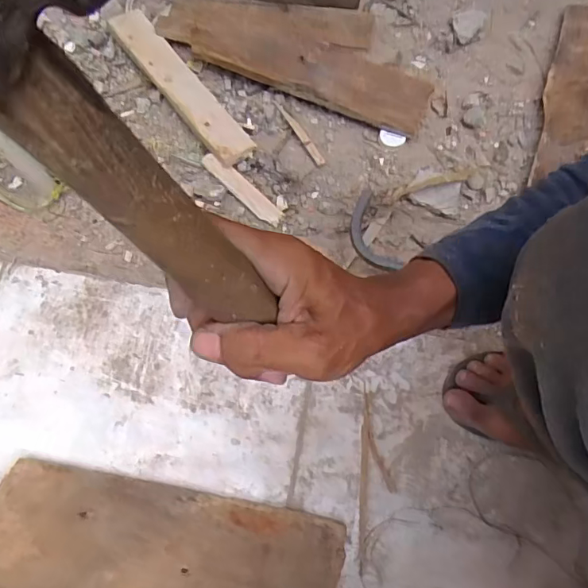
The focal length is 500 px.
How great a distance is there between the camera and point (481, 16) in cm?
81.2

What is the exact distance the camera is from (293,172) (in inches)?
28.65

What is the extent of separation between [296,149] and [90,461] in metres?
0.503

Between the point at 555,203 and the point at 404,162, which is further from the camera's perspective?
the point at 404,162

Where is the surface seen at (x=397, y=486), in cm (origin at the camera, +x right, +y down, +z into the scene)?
(11.0, 20.4, 52.5)

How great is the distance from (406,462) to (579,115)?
54.6cm

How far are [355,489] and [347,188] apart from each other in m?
0.411

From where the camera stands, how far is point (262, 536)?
48.6 centimetres

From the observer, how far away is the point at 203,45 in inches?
29.86

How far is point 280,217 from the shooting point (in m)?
0.688

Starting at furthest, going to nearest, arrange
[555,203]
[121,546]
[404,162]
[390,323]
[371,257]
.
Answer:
[404,162] → [371,257] → [121,546] → [555,203] → [390,323]

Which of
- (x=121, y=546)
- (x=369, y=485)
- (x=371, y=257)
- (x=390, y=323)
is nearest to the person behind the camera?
(x=390, y=323)

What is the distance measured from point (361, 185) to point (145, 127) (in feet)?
1.146

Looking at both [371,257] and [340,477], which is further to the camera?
[371,257]

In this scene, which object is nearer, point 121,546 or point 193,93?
point 121,546

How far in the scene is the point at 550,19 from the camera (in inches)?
32.15

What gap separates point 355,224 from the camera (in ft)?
1.979

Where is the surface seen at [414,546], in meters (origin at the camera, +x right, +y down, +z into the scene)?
(0.122, 0.255, 0.501)

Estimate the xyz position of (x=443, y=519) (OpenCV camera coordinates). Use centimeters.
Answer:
(15.4, 23.2, 51.0)

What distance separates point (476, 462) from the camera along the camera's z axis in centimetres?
53.1

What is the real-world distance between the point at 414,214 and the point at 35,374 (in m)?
0.522

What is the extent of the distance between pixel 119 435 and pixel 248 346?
1.256 feet

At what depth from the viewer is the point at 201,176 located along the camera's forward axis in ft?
2.393
